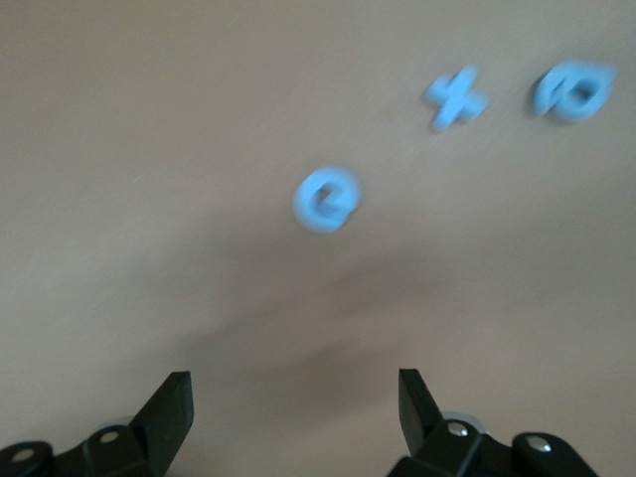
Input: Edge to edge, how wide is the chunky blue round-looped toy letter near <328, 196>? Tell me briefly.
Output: 31 mm, roughly.
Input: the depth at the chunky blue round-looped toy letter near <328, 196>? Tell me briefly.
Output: The depth is 215 mm.
